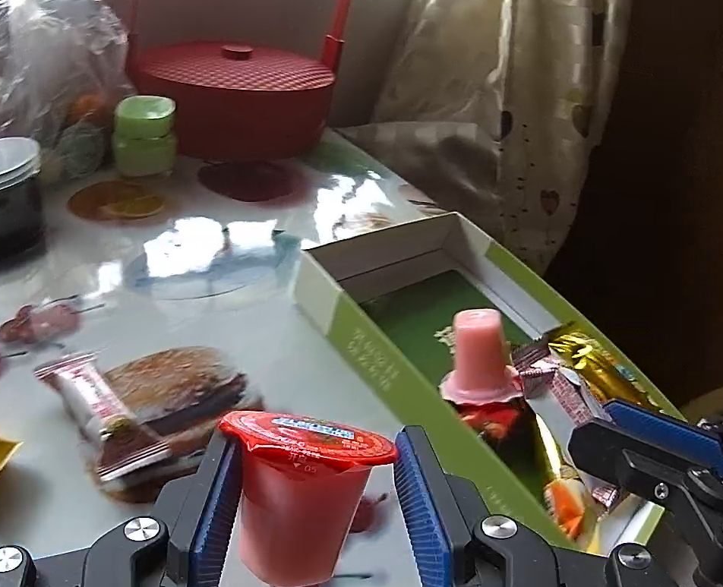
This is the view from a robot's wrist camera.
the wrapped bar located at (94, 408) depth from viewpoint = 0.175 meters.
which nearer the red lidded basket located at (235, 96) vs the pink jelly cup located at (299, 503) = The pink jelly cup.
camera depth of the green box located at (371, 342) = 0.237 meters.
